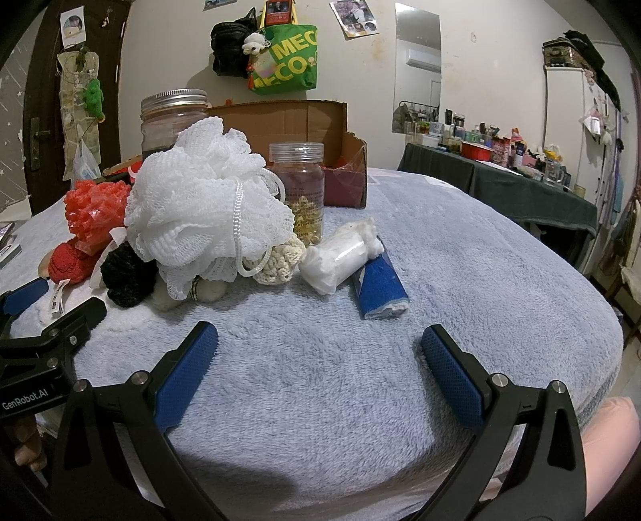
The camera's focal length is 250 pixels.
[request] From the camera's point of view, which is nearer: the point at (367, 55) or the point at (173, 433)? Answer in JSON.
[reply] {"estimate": "point at (173, 433)"}
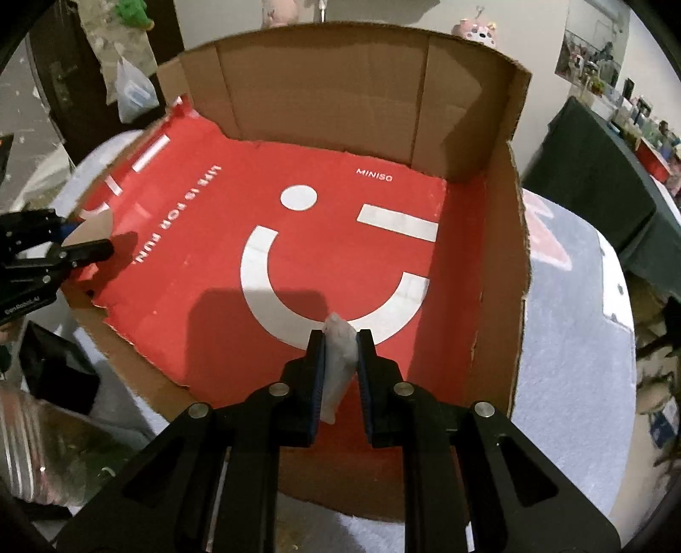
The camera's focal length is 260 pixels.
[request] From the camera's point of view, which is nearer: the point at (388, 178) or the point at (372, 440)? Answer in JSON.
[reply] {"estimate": "point at (372, 440)"}
